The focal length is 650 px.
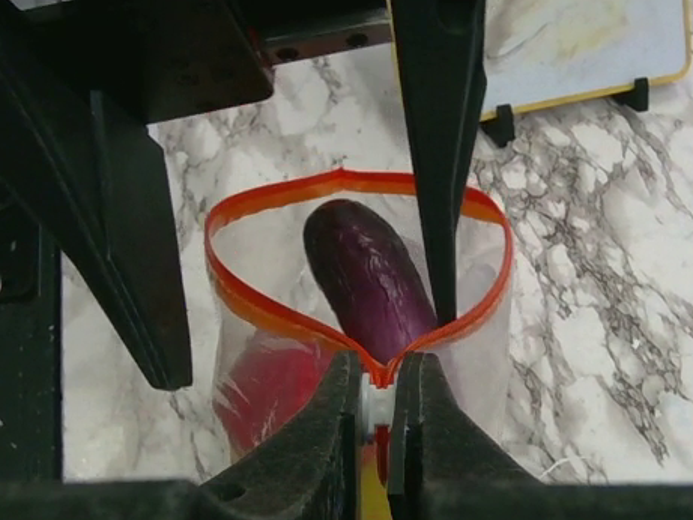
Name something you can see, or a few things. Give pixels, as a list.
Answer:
- purple eggplant (364,271)

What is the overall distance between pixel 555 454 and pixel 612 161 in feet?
0.927

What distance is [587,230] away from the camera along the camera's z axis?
522 mm

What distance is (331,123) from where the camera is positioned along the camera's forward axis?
1.878 feet

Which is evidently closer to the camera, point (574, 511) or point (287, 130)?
point (574, 511)

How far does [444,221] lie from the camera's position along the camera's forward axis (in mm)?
145

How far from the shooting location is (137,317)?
0.159 meters

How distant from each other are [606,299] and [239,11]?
0.406 m

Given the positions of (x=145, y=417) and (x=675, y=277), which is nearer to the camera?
(x=145, y=417)

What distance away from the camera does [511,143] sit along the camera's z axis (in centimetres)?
57.0

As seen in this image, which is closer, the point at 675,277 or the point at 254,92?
the point at 254,92

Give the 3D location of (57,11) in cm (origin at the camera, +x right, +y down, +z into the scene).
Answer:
(-6.3, -5.5, 15.2)

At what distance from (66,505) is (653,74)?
657 millimetres

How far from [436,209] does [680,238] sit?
0.460 m

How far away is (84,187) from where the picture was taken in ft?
0.492

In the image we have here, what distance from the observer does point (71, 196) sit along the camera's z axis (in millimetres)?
146

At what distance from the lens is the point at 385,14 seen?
18.0cm

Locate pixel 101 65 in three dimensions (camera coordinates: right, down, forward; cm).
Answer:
(-5.9, -4.7, 16.6)
